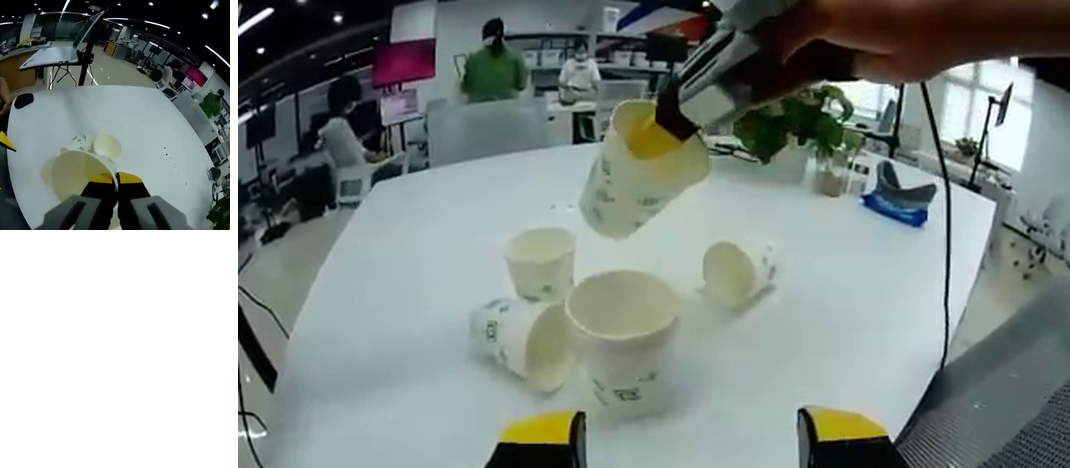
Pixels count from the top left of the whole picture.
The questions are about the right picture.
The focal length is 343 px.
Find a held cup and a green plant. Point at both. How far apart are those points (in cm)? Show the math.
Held cup: at (636, 176), depth ≈ 20.4 cm
Green plant: at (803, 124), depth ≈ 78.5 cm
Difference in the image plane ≈ 41.9 cm
Depth difference = 78.5 - 20.4 = 58.1 cm
Total distance = √(difference in the image plane² + depth difference²) = √(41.9² + 58.1²) = 71.6 cm
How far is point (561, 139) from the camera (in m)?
2.638
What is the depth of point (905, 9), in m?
0.120
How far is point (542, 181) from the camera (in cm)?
73.0
